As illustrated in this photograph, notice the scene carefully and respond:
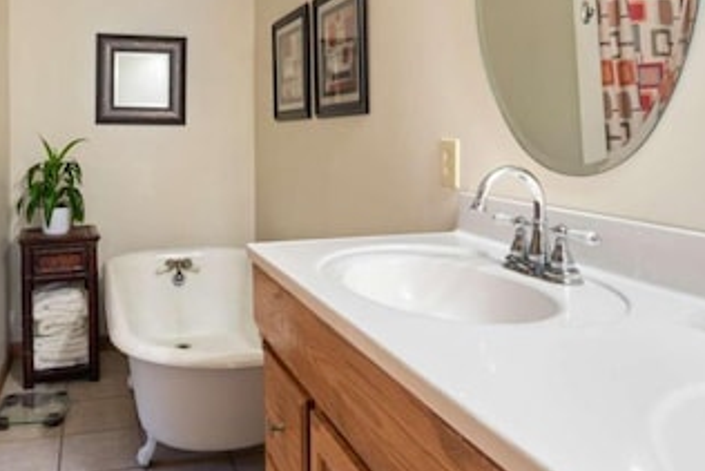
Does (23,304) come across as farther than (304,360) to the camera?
Yes

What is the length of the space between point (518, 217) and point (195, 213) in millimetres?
2237

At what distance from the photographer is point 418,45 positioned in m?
1.65

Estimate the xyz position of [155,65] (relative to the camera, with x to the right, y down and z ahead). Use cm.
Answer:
(-109, -93, 289)

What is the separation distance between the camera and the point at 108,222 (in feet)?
9.58

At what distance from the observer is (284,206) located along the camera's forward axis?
277cm

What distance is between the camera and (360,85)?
192 cm

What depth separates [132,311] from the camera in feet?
8.18

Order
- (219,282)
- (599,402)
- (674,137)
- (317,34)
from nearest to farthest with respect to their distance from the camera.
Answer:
(599,402), (674,137), (317,34), (219,282)

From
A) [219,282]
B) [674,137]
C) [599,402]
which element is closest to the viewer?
[599,402]

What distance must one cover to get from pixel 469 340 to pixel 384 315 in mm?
128

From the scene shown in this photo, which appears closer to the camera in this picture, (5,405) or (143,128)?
(5,405)

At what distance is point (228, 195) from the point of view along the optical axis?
126 inches

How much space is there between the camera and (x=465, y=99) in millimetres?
1502

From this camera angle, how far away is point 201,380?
5.99ft

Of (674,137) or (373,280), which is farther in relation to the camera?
(373,280)

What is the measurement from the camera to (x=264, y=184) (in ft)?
10.1

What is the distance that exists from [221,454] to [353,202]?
1.05 m

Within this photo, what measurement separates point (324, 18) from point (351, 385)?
166cm

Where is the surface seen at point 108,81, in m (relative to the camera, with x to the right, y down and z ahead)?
(-1.32, -0.82, 2.78)

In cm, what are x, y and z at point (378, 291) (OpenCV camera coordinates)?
(4, 11, 126)

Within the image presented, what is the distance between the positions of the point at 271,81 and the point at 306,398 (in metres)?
2.05

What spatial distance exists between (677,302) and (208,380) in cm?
130
